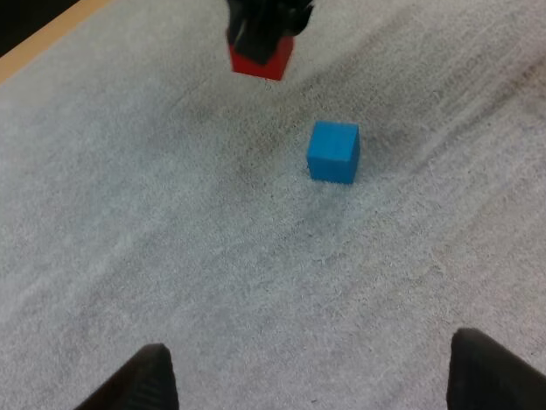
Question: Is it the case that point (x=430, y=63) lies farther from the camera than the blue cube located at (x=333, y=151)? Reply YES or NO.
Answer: YES

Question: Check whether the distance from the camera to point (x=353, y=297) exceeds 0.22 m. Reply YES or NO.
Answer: YES

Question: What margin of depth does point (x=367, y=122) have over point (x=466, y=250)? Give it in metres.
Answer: 0.082 m

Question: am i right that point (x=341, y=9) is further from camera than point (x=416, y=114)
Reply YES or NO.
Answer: YES

